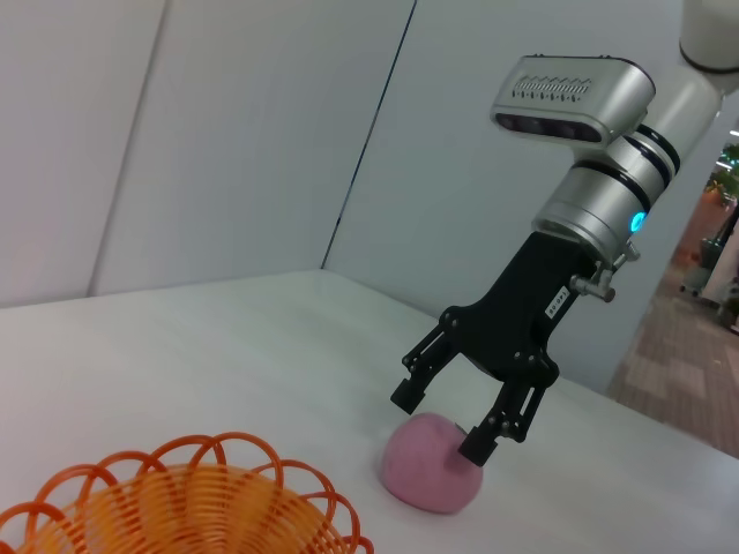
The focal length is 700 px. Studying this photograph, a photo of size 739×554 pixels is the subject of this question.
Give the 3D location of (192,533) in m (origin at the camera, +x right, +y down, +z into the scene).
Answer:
(-0.074, 0.111, 0.309)

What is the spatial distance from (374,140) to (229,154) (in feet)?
0.951

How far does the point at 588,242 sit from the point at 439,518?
7.34 inches

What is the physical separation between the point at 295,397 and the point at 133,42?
28.1 centimetres

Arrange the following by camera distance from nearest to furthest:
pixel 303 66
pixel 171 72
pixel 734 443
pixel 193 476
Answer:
pixel 193 476 → pixel 171 72 → pixel 303 66 → pixel 734 443

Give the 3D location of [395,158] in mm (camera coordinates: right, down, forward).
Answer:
(43, -155, 896)

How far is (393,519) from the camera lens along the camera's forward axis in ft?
1.328

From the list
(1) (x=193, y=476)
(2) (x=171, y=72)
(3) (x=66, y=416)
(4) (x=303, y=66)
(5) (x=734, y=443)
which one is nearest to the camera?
(1) (x=193, y=476)

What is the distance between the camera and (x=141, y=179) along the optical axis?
569 millimetres

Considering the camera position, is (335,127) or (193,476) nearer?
(193,476)

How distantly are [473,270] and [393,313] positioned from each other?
120mm

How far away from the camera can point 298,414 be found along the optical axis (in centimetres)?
49.1

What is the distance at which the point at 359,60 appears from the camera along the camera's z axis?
80.7 centimetres

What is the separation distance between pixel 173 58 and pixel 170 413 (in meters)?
0.280

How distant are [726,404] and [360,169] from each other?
2.781 meters

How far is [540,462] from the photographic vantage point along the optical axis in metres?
0.556

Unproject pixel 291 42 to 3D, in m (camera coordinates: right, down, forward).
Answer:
(-0.067, -0.228, 0.675)

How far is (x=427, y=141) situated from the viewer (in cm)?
87.8

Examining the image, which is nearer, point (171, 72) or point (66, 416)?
point (66, 416)

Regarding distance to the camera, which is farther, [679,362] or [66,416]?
[679,362]

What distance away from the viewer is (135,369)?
0.473 meters

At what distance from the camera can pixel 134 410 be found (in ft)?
1.389

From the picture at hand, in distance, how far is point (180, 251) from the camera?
0.651 metres
